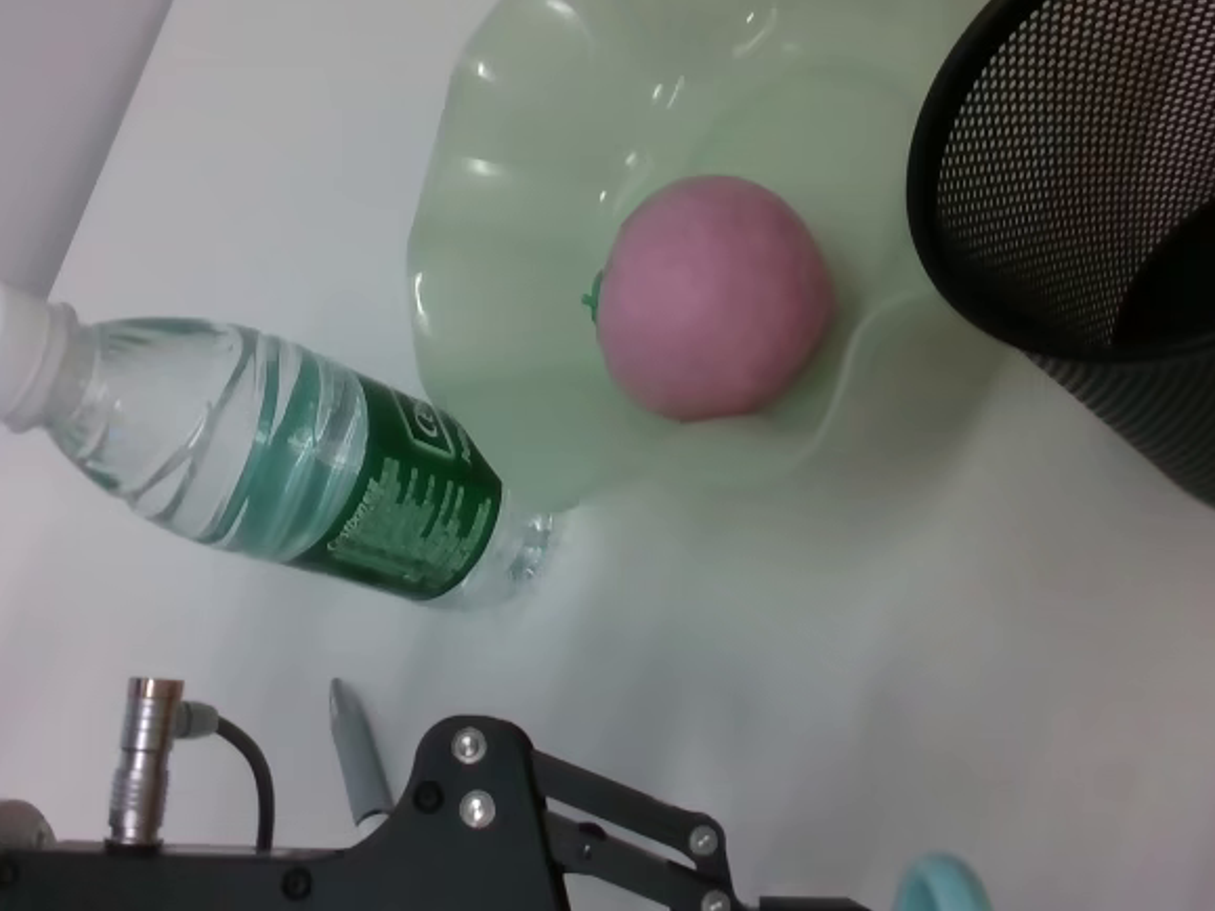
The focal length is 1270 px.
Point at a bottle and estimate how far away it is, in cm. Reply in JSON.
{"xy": [236, 437], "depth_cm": 32.6}
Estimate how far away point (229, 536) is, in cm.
33.9
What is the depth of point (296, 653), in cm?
47.1
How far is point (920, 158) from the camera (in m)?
0.226
